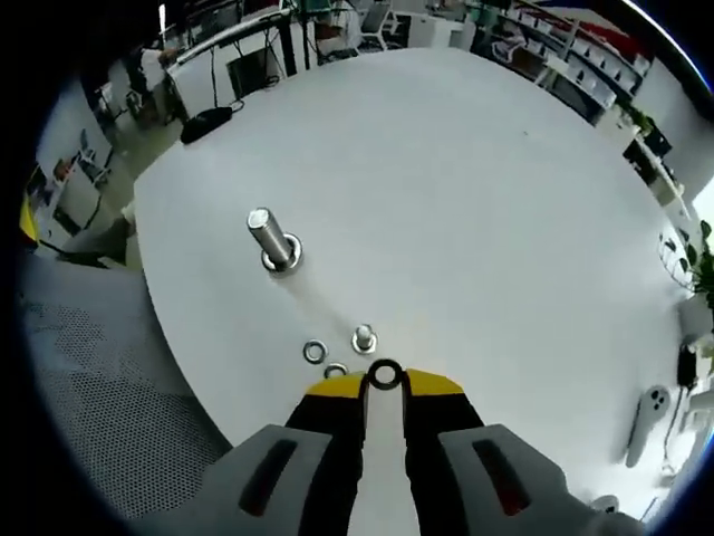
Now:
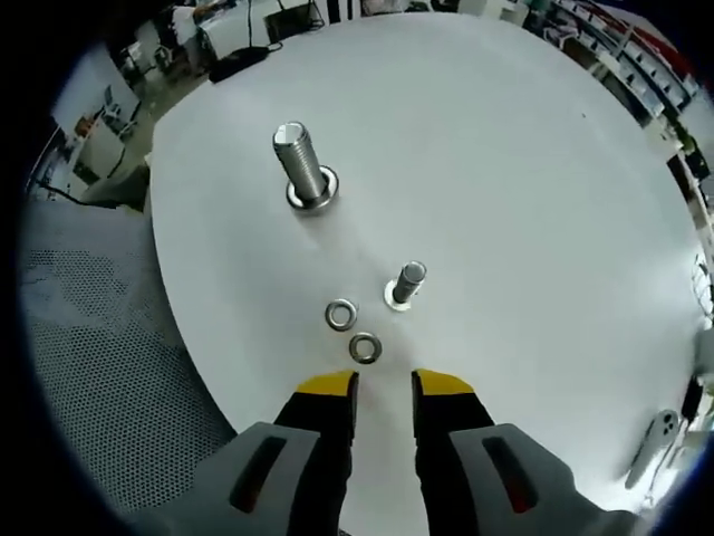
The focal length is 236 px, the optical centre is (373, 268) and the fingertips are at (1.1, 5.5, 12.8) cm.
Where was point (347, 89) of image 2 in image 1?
[303, 150]
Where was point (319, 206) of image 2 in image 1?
[289, 267]
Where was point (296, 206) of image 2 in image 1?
[270, 268]
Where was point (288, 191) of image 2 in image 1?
[263, 257]
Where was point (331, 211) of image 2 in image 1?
[299, 269]
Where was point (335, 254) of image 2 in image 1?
[305, 305]
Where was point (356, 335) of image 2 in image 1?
[329, 366]
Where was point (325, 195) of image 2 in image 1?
[293, 258]
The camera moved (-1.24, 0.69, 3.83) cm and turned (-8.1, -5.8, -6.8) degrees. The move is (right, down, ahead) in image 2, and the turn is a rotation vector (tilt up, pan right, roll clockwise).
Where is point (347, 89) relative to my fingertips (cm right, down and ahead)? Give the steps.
Same point in image 1: (303, 150)
Lens distortion: too large to triangulate
Depth ≈ 20.2 cm
Right of the camera ≈ -2.9 cm
Down from the camera ≈ -19.4 cm
Offset = (right, down, depth) − fingertips = (-2.9, -19.4, 20.2) − (1.1, 5.5, 12.8) = (-4.0, -24.9, 7.4) cm
Would closing now pinch that exact spot? no
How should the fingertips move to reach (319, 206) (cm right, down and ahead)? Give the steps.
Same point in image 1: (289, 267)
Lens distortion: too large to triangulate
Depth ≈ 14.6 cm
Right of the camera ≈ -3.5 cm
Down from the camera ≈ -4.0 cm
Offset = (right, down, depth) − fingertips = (-3.5, -4.0, 14.6) − (1.1, 5.5, 12.8) = (-4.6, -9.5, 1.8) cm
Would closing now pinch that exact spot? no
